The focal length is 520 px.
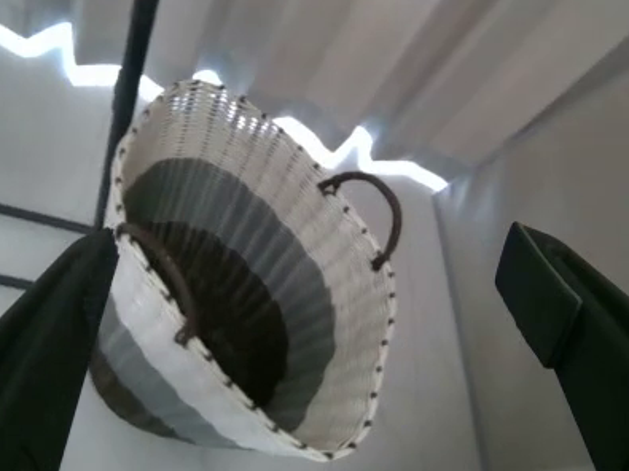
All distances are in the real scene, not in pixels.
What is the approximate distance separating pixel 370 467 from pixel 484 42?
89.4 centimetres

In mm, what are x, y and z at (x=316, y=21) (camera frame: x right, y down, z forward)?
(1, -424, 1036)

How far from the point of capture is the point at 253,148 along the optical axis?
0.804 meters

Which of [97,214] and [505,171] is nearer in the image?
[97,214]

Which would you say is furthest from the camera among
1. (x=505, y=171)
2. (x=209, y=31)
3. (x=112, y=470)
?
(x=505, y=171)

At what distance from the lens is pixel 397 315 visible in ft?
4.045

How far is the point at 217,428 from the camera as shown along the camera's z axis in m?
0.639

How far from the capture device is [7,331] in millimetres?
136

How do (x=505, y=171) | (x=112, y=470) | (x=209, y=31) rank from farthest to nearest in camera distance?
(x=505, y=171) > (x=209, y=31) > (x=112, y=470)

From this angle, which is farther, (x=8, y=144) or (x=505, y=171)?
(x=505, y=171)

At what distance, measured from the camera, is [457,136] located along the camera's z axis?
1.330 meters

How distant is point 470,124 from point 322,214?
0.670 m

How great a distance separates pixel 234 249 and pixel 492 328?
675mm

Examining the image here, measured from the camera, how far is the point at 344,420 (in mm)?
617

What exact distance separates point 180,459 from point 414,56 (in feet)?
3.026

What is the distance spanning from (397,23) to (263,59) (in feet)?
0.932

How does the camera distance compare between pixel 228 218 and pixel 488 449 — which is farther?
pixel 488 449

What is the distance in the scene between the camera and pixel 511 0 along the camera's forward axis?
39.93 inches

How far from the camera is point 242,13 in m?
1.013

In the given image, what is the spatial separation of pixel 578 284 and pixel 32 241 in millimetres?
992

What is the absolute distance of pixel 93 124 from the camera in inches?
43.41

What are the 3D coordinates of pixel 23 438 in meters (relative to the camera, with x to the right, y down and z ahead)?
(-0.072, 0.051, 0.121)

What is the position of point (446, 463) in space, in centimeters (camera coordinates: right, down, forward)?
(28.4, 49.4, 112.5)
